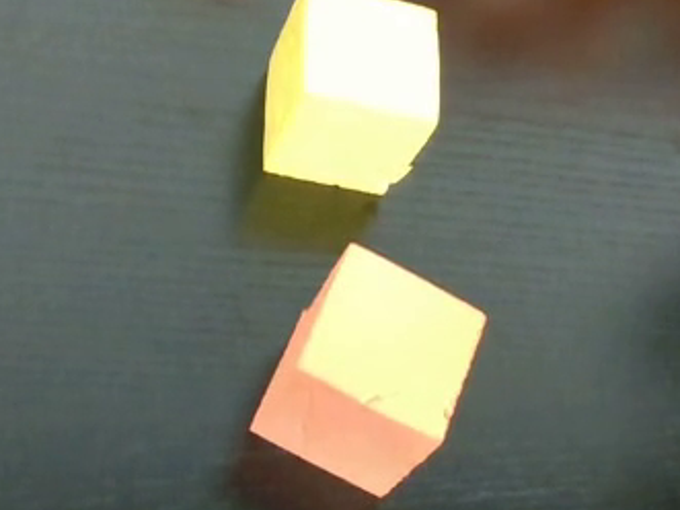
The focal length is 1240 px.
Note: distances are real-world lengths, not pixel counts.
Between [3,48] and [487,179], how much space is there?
13.8cm

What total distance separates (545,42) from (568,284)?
0.089m

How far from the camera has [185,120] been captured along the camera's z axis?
33.7 centimetres

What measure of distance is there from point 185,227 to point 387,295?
64 millimetres

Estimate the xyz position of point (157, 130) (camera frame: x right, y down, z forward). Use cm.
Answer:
(-4.8, -3.3, 33.2)

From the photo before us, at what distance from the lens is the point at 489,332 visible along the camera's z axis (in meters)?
0.336

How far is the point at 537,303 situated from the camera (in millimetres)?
346

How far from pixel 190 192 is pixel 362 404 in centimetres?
8.7

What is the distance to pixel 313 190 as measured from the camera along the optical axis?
33.9cm

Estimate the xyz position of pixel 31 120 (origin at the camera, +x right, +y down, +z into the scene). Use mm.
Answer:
(-78, -34, 320)

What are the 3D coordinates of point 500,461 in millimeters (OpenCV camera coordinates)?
(41, 53, 315)

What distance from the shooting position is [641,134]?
395 mm

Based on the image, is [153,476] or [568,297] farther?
[568,297]

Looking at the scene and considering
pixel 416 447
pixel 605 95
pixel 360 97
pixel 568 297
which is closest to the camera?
pixel 416 447

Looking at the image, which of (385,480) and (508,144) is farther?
(508,144)

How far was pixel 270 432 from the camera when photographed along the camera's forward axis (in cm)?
29.2

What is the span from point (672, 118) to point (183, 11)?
0.525 feet

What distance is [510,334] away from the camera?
33.7cm

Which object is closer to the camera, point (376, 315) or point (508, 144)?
point (376, 315)

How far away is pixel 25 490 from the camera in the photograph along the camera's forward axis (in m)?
0.271

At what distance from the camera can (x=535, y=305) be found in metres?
0.346

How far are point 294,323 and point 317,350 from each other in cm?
4.7

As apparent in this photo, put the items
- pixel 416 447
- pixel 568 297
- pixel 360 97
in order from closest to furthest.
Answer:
1. pixel 416 447
2. pixel 360 97
3. pixel 568 297
